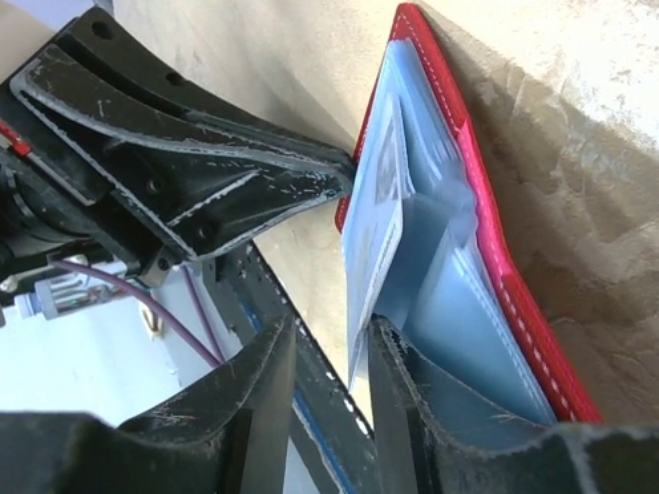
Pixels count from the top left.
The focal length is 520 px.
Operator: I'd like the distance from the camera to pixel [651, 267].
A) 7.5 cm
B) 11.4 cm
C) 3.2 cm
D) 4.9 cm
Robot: B
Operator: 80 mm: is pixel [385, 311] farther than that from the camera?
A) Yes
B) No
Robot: A
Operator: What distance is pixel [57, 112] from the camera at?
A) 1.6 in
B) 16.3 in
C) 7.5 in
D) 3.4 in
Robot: C
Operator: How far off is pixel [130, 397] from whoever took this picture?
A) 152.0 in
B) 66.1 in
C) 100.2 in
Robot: C
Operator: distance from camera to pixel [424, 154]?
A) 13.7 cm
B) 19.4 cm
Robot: A
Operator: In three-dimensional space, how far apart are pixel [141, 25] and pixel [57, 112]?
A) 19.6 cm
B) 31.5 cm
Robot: B
